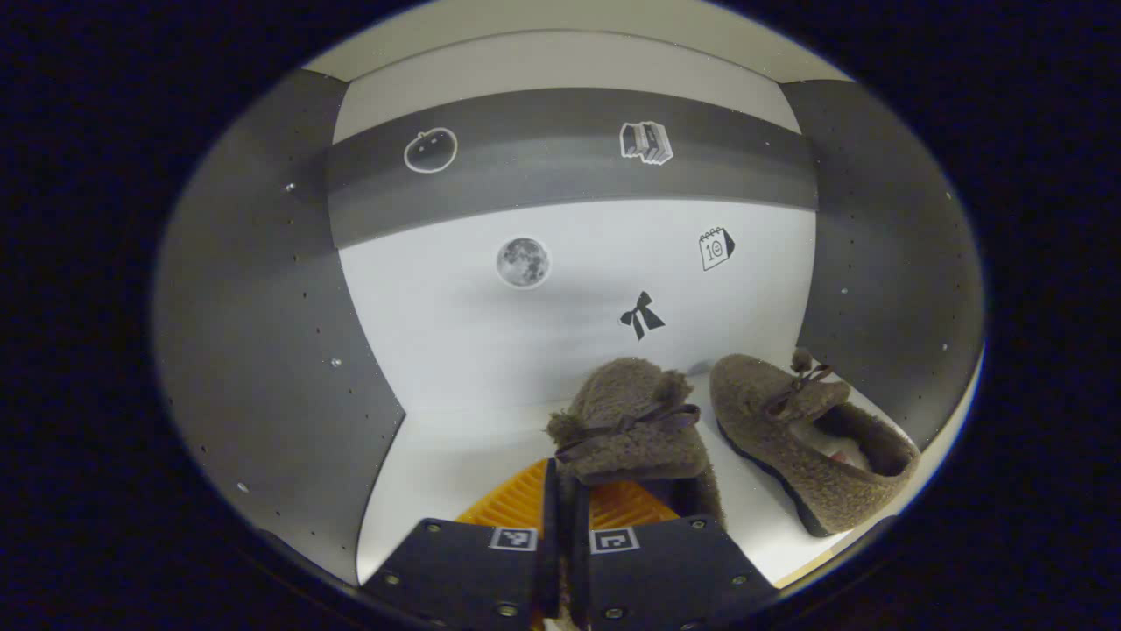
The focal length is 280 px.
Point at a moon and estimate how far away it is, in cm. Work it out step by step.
Position in the image: (523, 262)
Edge pixels: (496, 263), (550, 263)
Apparent size = 550 − 496 = 54 px
True size ≈ 4.4 cm
Distance from the camera = focal length × true size / apparent size = 280 × 4.4 / 54 = 22.8 cm
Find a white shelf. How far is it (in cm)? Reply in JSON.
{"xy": [447, 456], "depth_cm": 21.3}
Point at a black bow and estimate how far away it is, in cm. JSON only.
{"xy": [645, 314], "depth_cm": 24.9}
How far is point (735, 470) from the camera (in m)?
0.15
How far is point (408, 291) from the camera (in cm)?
22.0
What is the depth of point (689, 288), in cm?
24.1
